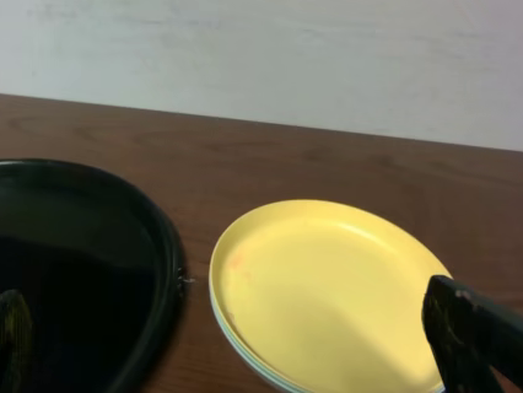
<question>from the fingertips, is the yellow plate at <329, 289> under 60 cm away
(A) No
(B) Yes</question>
<answer>(B)</answer>
